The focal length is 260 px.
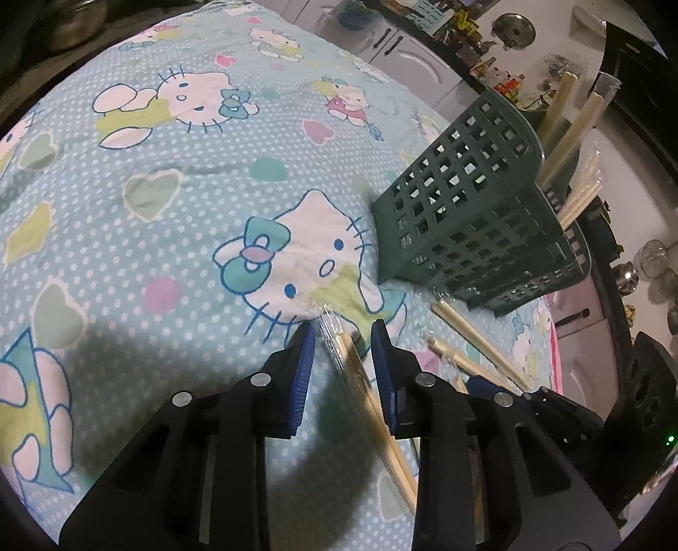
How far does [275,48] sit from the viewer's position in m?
0.24

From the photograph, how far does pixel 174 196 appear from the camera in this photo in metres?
0.11

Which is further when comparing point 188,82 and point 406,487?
point 188,82

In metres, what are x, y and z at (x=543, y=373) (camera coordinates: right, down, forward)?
(0.298, 0.151, 0.271)

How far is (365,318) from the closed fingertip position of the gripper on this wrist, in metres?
0.02

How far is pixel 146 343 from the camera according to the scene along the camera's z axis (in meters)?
0.08

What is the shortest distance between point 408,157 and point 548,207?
0.19 m

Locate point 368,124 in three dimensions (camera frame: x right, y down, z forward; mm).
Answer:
(32, -156, 250)

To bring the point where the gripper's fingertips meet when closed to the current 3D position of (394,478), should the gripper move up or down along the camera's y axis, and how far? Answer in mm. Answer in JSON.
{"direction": "down", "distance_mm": 76}

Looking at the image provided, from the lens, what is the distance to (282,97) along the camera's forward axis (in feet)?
0.63

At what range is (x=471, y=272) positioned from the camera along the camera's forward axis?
16.3 centimetres

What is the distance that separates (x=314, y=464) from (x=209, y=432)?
0.05 metres

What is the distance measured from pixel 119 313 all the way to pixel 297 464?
0.09 m

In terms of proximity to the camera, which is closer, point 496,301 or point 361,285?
point 361,285

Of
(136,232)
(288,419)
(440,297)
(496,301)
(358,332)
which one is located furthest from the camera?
(496,301)

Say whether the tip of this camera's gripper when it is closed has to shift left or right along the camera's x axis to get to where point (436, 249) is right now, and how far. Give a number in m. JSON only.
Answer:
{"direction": "right", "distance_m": 0.056}

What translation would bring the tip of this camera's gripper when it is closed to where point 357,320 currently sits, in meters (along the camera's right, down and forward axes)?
(0.010, -0.008, 0.005)

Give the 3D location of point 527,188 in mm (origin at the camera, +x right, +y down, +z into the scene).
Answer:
(82, -35, 87)

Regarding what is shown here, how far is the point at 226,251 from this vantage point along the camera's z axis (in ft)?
0.36

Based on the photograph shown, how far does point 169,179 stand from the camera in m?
0.11

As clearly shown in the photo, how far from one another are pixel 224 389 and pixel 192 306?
0.116 ft

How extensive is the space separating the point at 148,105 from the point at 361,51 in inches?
47.23

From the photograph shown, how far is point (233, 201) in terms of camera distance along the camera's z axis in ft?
0.41

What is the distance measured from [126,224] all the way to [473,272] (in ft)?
0.67

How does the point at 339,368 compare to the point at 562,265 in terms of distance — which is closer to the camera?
the point at 339,368

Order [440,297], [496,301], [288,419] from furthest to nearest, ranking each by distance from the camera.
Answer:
[496,301] → [440,297] → [288,419]

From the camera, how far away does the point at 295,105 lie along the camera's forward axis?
195 millimetres
